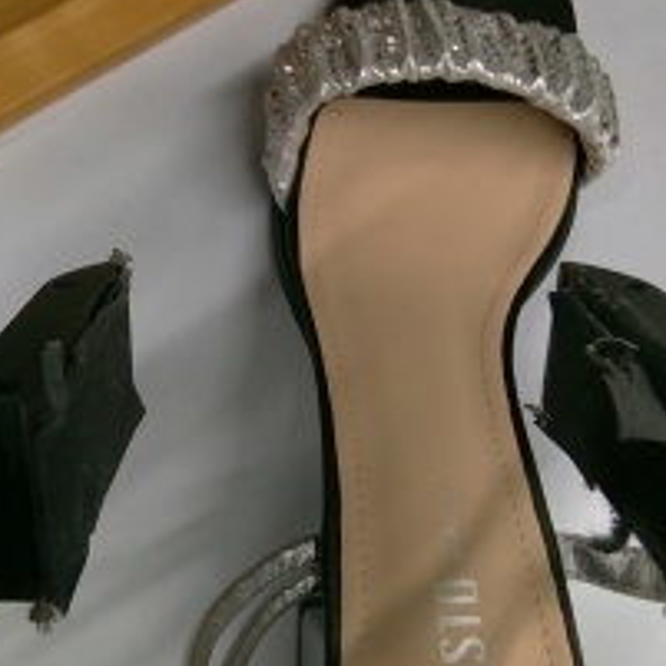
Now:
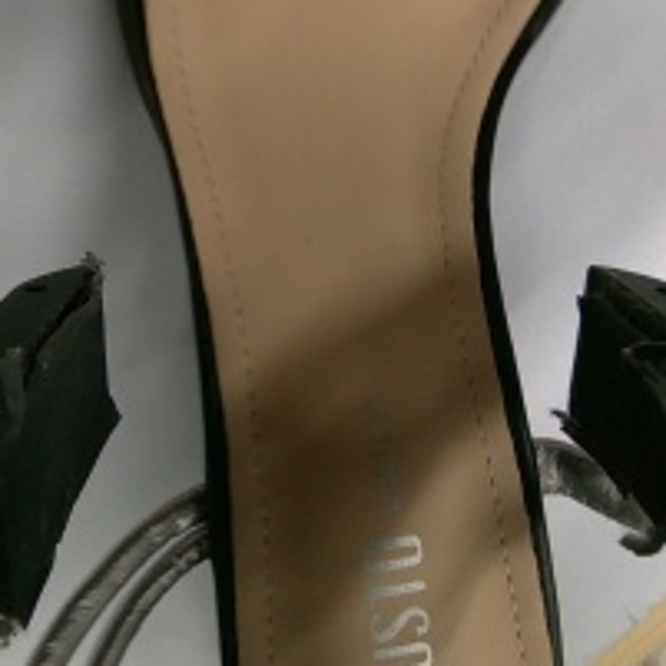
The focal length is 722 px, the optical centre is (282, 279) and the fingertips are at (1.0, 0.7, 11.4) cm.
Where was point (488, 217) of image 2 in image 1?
[520, 379]
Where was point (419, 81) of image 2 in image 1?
[469, 292]
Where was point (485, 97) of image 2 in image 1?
[509, 303]
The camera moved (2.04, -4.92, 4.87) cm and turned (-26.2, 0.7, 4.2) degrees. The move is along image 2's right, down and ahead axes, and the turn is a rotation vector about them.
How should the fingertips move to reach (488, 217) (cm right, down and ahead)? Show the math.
Same point in image 1: (520, 379)
Lens distortion: small
Without the rotation = (520, 379) rotated by (26.2, -0.7, -4.2) degrees = (516, 22)
Shift in y = 22 − 217 = -195 px
Pixels from centre = 22 − 279 = -257 px
Depth = (focal length × move down − pixels from centre × move ahead) ÷ shift = (722 × (-4.92) − (-257) × 4.87) ÷ (-195) = (-3552.24 − (-1251.59)) ÷ (-195) = -2300.65 ÷ (-195) = 11.8 cm
Right of the camera = (x − centre x) × depth ÷ focal length = (488 − 282) × 11.8 ÷ 722 = 3.4 cm
Down from the camera = (y − centre y) × depth ÷ focal length = (217 − 279) × 11.8 ÷ 722 = -1.0 cm
Offset = (right, down, depth) − fingertips = (3.4, -1.0, 11.8) − (1.0, 0.7, 11.4) = (2.4, -1.7, 0.4) cm
If I closed now, would that point be between the fingertips? maybe
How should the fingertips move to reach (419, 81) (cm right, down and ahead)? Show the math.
Same point in image 1: (469, 292)
Lens distortion: small
Without the rotation = (469, 292) rotated by (26.2, -0.7, -4.2) degrees = (467, -75)
Shift in y = -75 − 81 = -156 px
Pixels from centre = -75 − 279 = -354 px
Depth = (focal length × move down − pixels from centre × move ahead) ÷ shift = (722 × (-4.92) − (-354) × 4.87) ÷ (-156) = (-3552.24 − (-1723.98)) ÷ (-156) = -1828.26 ÷ (-156) = 11.7 cm
Right of the camera = (x − centre x) × depth ÷ focal length = (419 − 282) × 11.7 ÷ 722 = 2.2 cm
Down from the camera = (y − centre y) × depth ÷ focal length = (81 − 279) × 11.7 ÷ 722 = -3.2 cm
Offset = (right, down, depth) − fingertips = (2.2, -3.2, 11.7) − (1.0, 0.7, 11.4) = (1.2, -3.9, 0.3) cm
If I closed now, would that point be between the fingertips? no
